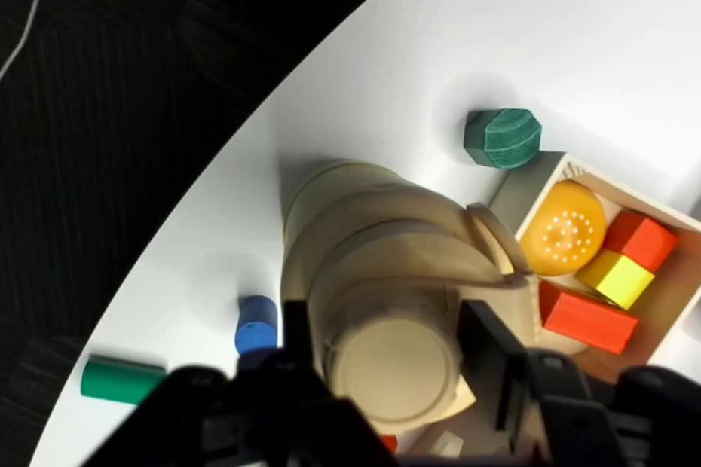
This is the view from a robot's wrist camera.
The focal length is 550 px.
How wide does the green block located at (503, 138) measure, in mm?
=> roughly 50 mm
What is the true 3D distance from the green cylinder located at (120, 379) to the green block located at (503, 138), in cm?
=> roughly 32.2 cm
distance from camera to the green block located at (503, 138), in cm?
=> roughly 36.2 cm
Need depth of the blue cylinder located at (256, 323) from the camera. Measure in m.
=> roughly 0.374 m
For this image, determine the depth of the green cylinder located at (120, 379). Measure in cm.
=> roughly 42.2 cm
